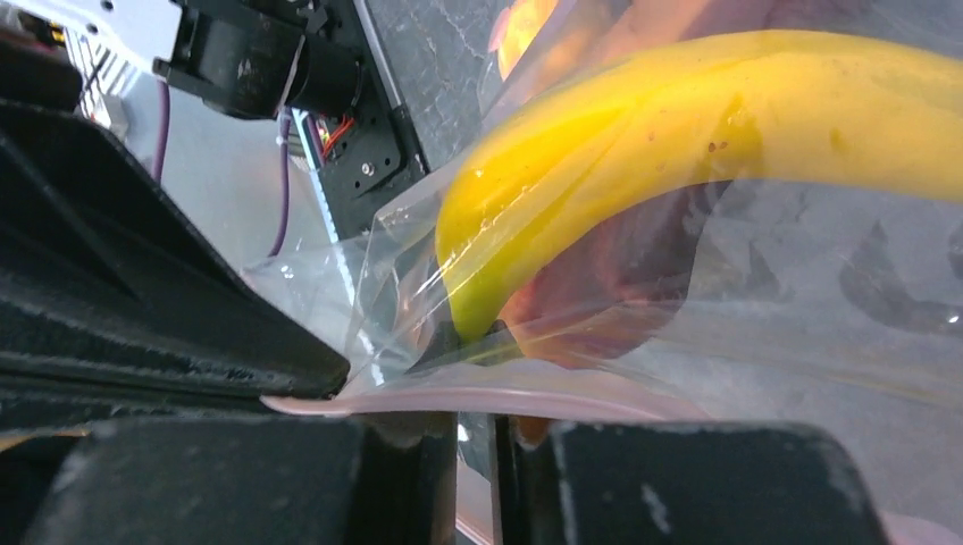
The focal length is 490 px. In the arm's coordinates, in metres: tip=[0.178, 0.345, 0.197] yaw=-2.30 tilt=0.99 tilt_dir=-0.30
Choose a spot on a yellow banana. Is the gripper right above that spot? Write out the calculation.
Yellow banana: pixel (784, 105)
Where the gripper would land: (473, 329)
Gap right in the picture ≈ 0.080 m
Gap up in the picture ≈ 0.053 m
Picture right, in the arm's axes = (cos(yaw), sin(yaw)) = (cos(-2.30), sin(-2.30)) = (-0.666, -0.746)
Picture up, in the arm's axes = (-sin(yaw), cos(yaw)) = (0.746, -0.666)
Move = gap right × picture right + gap up × picture up = 0.080 × (-0.666, -0.746) + 0.053 × (0.746, -0.666) = (-0.014, -0.095) m
Target = tip + move = (0.178, 0.345) + (-0.014, -0.095) = (0.164, 0.250) m
Distance to move = √((-0.014)² + (-0.095)²) = 0.096 m
Lined up (within 0.02 m)? 0.096 ≥ 0.02, so no
